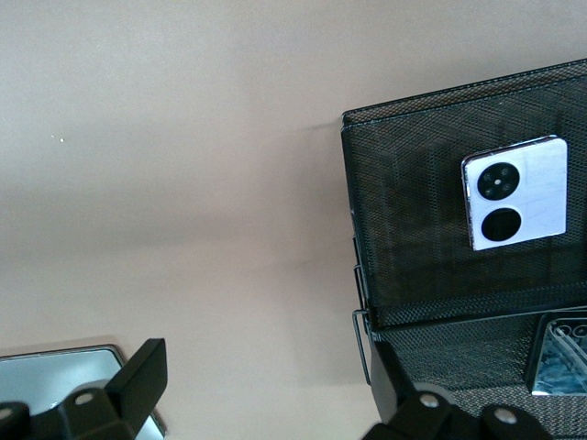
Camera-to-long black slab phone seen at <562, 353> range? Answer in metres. 0.275
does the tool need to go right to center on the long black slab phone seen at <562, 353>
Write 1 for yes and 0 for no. 1
